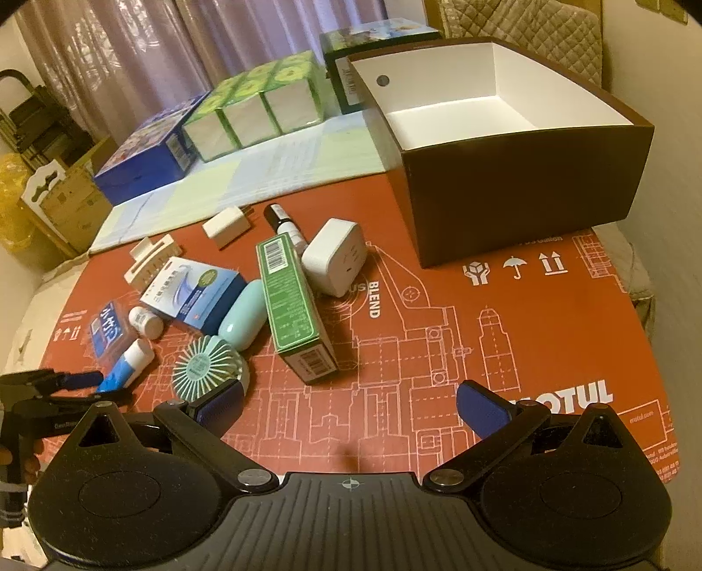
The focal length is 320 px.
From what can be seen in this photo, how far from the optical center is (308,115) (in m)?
0.50

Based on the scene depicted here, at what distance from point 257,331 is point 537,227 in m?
0.26

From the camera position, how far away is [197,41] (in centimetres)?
102.2

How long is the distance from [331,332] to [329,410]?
0.218 ft

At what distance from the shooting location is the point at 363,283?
291 mm

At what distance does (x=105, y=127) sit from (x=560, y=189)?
2187 mm

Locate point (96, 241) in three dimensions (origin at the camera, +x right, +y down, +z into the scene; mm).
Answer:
(-516, -128, 515)

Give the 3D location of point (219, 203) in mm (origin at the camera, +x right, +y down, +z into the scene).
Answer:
(-191, -147, 439)

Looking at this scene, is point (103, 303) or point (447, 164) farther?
point (103, 303)

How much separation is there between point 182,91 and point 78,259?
0.98 meters

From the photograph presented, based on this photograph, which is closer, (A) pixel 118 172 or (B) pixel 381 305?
(B) pixel 381 305

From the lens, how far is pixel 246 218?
0.38 meters

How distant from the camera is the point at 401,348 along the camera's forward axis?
0.25m

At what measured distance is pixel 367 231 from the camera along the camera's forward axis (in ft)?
1.08

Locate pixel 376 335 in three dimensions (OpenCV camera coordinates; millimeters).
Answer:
(21, 24, 257)

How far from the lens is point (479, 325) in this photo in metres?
0.24

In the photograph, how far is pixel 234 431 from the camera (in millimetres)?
237

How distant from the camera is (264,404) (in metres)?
0.25

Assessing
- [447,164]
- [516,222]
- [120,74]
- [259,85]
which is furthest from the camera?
[120,74]

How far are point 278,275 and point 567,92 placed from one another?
384 mm

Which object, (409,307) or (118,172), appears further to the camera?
(118,172)

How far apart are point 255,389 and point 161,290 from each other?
153 millimetres

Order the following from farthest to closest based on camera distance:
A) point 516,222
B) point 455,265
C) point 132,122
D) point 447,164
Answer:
point 132,122 → point 455,265 → point 516,222 → point 447,164
